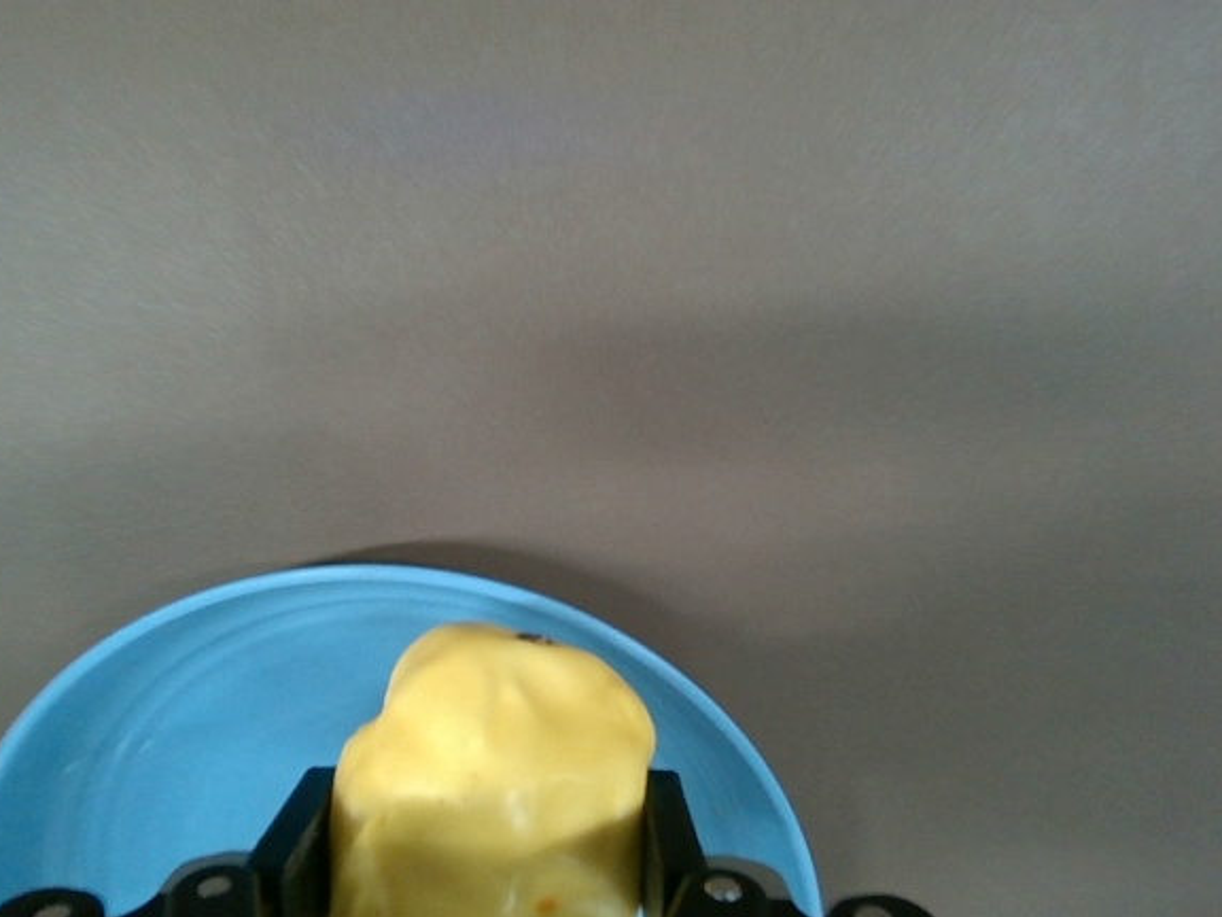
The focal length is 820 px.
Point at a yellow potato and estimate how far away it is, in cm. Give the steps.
Location: (491, 794)
Endpoints: (334, 815), (636, 841)
Span in the image = sqrt((636 - 334)^2 + (841 - 815)^2) = 303 px
Actual span ≈ 5.1 cm
Distance from the camera = focal length * actual span / span in the image = 820 * 5.1 / 303 = 13.8 cm
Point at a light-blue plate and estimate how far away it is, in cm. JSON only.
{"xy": [160, 752], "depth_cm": 19.0}
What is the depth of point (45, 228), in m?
0.173
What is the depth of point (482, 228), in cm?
17.2
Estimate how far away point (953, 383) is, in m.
0.177
